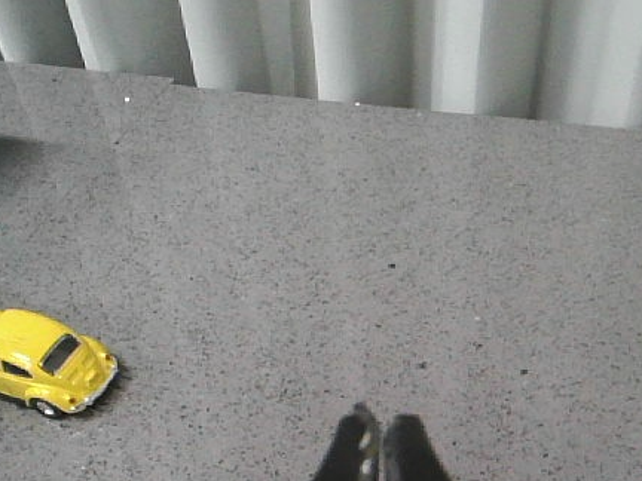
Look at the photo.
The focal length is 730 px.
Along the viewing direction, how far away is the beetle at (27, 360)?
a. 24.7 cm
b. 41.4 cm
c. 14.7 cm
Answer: b
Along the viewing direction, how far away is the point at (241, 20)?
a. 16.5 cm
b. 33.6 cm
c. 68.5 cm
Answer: c
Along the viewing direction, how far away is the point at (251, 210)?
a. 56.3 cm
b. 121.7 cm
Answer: a
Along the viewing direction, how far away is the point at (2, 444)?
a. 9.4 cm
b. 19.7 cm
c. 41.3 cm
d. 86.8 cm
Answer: c
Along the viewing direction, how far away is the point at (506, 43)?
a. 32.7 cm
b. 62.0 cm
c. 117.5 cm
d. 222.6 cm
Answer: b
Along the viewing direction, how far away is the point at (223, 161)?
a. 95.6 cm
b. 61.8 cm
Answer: b
